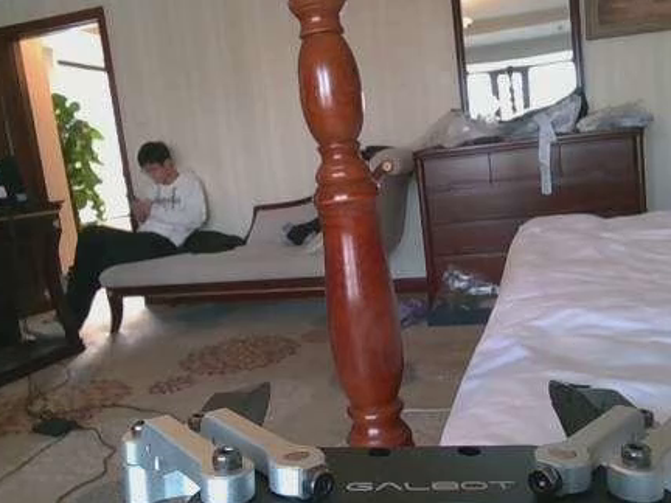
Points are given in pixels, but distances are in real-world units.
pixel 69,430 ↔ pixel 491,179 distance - 2.28 meters
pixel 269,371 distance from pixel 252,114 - 2.02 meters
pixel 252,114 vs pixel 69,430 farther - Pixel 252,114
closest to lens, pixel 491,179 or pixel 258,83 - Pixel 491,179
